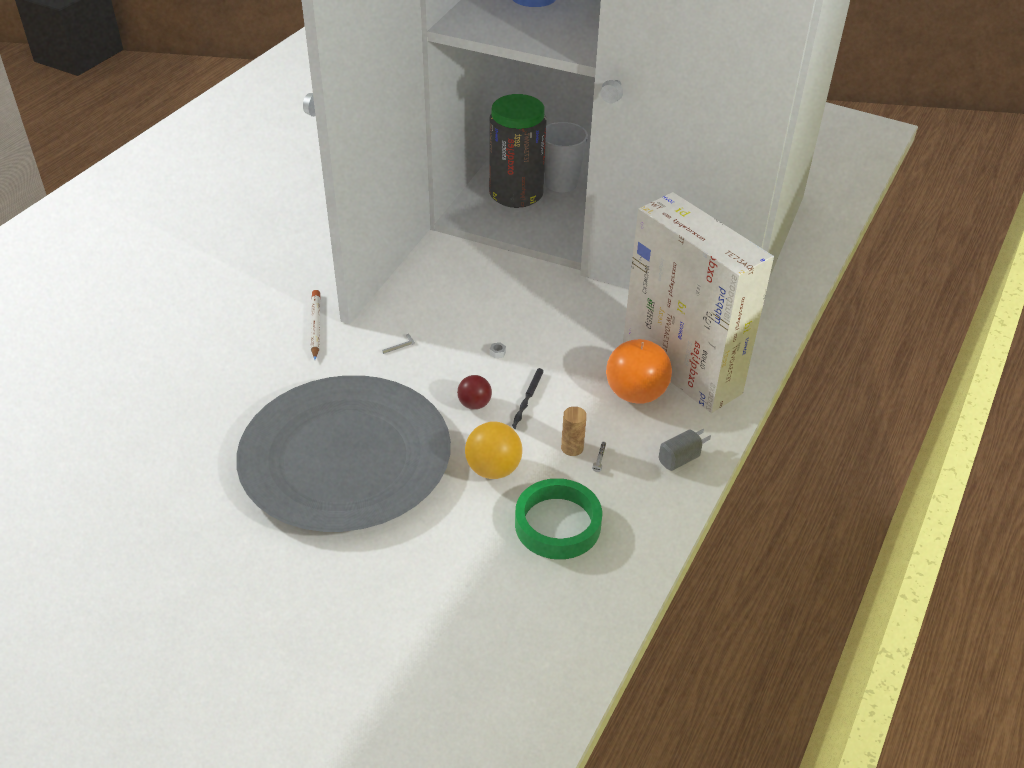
From the viewpoint of this photo, the ball located at <493, 450> is 1.2 m away.
From the viewpoint of this photo, the point at <783, 210> is 1.5 m away.
From the lens, the marker located at <315, 323> is about 1.4 m away.
Seen from the camera, the plug located at <681, 449> lies at a depth of 1.3 m.
Of the point at <664, 365> and the point at <903, 246>, the one sitting further away is the point at <903, 246>.
The estimated distance from the plug located at <681, 449> to the ball located at <493, 450> is 0.2 m.
